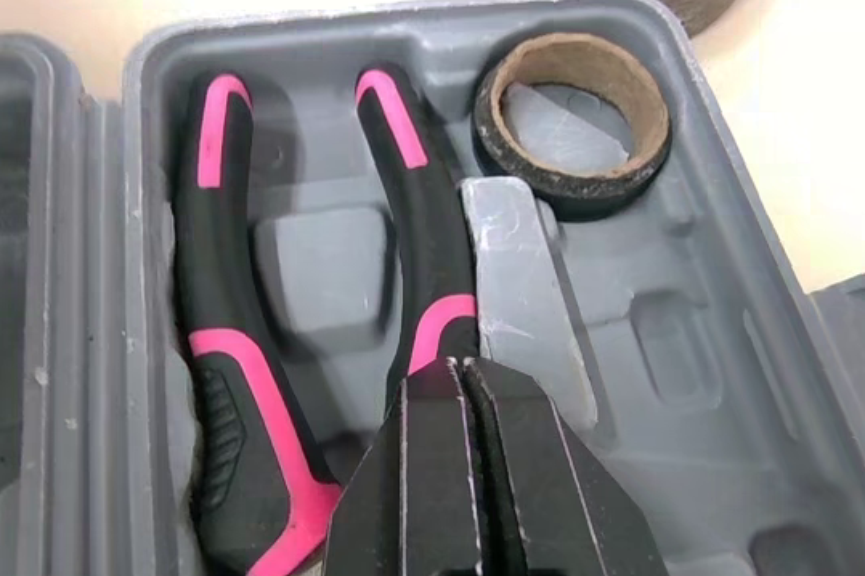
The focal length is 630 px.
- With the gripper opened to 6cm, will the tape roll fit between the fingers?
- Yes.
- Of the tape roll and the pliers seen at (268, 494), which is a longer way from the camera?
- The tape roll.
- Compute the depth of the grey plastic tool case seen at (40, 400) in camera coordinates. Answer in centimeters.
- About 8.9cm.
